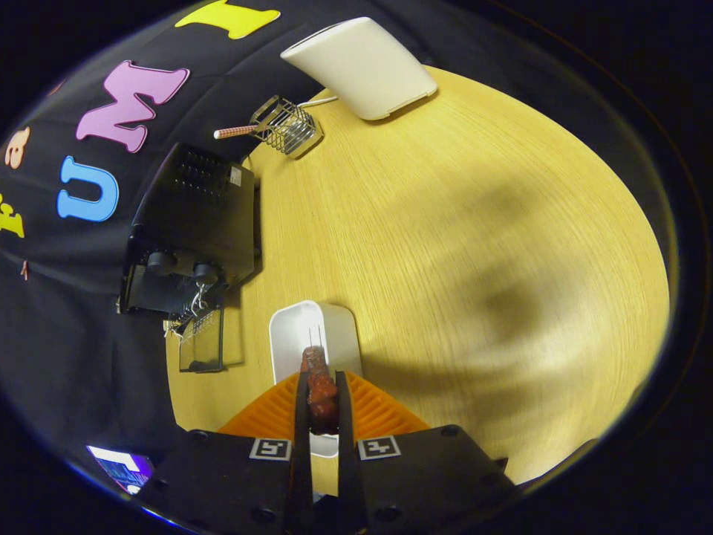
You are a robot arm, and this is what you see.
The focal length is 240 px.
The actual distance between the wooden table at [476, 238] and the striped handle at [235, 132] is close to 33.4 centimetres.
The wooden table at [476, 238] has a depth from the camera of 16.6 centimetres.
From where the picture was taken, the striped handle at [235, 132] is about 26.3 centimetres away.
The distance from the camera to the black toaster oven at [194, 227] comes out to 24.9 centimetres.
